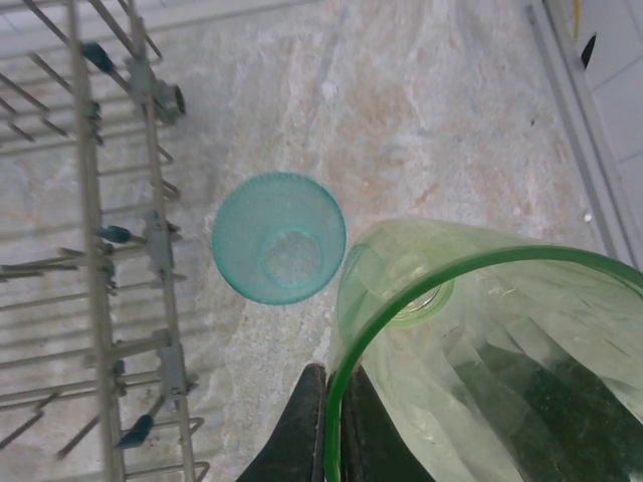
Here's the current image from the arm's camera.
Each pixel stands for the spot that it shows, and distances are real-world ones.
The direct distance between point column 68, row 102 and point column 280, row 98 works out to 7.2 inches.
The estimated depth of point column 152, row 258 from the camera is 9.3 inches.
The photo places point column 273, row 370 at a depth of 12.0 inches.
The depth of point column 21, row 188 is 12.9 inches.
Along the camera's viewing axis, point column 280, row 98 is 13.5 inches out.
